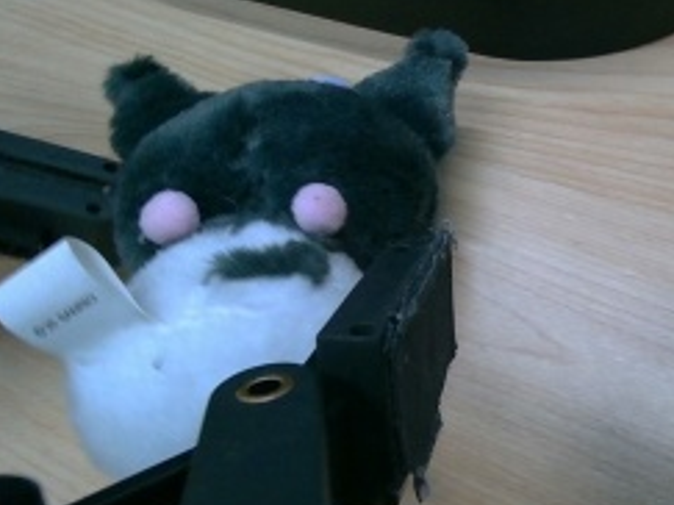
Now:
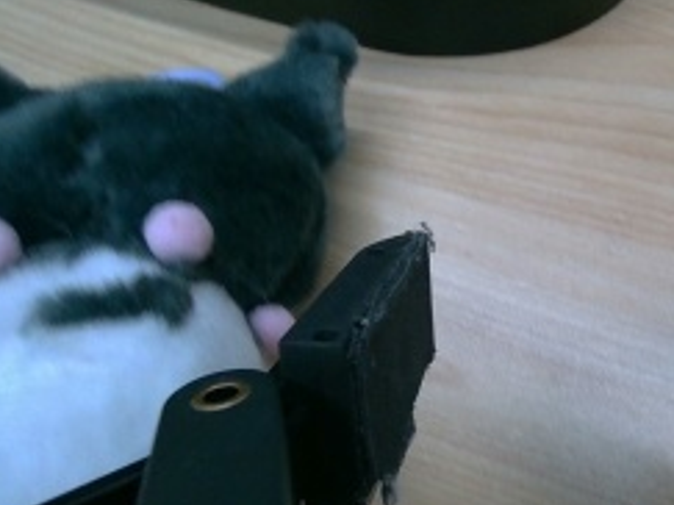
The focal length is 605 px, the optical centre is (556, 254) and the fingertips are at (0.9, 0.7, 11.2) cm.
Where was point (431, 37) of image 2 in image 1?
[540, 42]
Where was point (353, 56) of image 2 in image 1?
[464, 59]
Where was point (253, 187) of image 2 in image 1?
[378, 172]
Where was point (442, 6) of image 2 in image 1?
[552, 13]
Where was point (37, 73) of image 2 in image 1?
[207, 85]
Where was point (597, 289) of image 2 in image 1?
out of view
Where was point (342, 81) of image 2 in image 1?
[453, 82]
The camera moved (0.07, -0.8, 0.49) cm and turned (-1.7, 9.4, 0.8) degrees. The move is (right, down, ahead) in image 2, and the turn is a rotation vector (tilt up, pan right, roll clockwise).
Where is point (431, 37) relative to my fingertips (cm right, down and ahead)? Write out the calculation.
In image 1: (540, 42)
Lens distortion: small
With the camera's turn undone = (540, 42) rotated by (1.7, -9.4, -0.8) degrees = (435, 18)
Disparity in y = 18 - 37 = -19 px
Pixels from centre = 18 - 254 = -236 px
Depth = (focal length * move down - pixels from centre * move ahead) / disparity = (605 * (-0.8) - (-236) * 0.49) / (-19) = (-484 - (-115.64)) / (-19) = -368.36 / (-19) = 19.4 cm
Right of the camera = (x - centre x) * depth / focal length = (431 - 556) * 19.4 / 605 = -4.0 cm
Down from the camera = (y - centre y) * depth / focal length = (37 - 254) * 19.4 / 605 = -7.0 cm
From the fingertips = (right, down, depth) - fingertips = (-4.0, -7.0, 19.4) - (0.9, 0.7, 11.2) = (-4.9, -7.7, 8.2) cm
If I closed now, would that point be between the fingertips? no
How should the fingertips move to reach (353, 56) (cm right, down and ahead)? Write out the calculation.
In image 1: (464, 59)
Lens distortion: small
With the camera's turn undone = (464, 59) rotated by (1.7, -9.4, -0.8) degrees = (354, 33)
Disparity in y = 33 - 56 = -23 px
Pixels from centre = 33 - 254 = -221 px
Depth = (focal length * move down - pixels from centre * move ahead) / disparity = (605 * (-0.8) - (-221) * 0.49) / (-23) = (-484 - (-108.29)) / (-23) = -375.71 / (-23) = 16.3 cm
Right of the camera = (x - centre x) * depth / focal length = (353 - 556) * 16.3 / 605 = -5.5 cm
Down from the camera = (y - centre y) * depth / focal length = (56 - 254) * 16.3 / 605 = -5.3 cm
From the fingertips = (right, down, depth) - fingertips = (-5.5, -5.3, 16.3) - (0.9, 0.7, 11.2) = (-6.4, -6.0, 5.1) cm
If I closed now, would that point be between the fingertips? no
